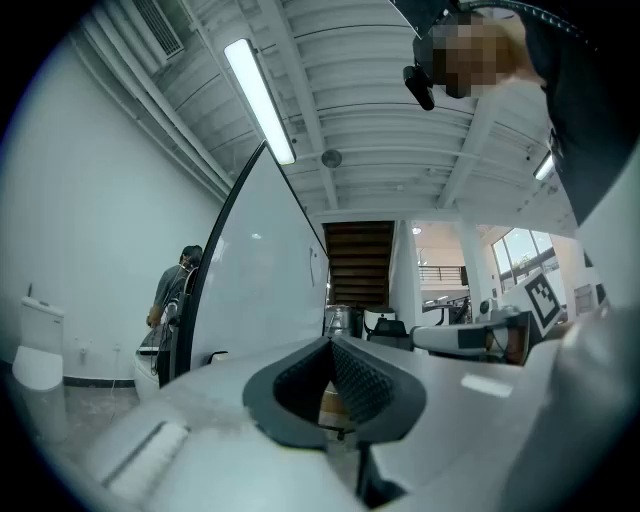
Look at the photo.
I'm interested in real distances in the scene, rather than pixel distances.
The distance separating the spot at pixel (377,267) and the spot at pixel (189,209) is roughly 3.35 meters.
Straight-line distance, the spot at pixel (442,186) to the spot at pixel (447,253): 1.26 meters.
The real-world distance between the spot at pixel (387,129) and the spot at pixel (420,331) is approximately 1.89 meters.
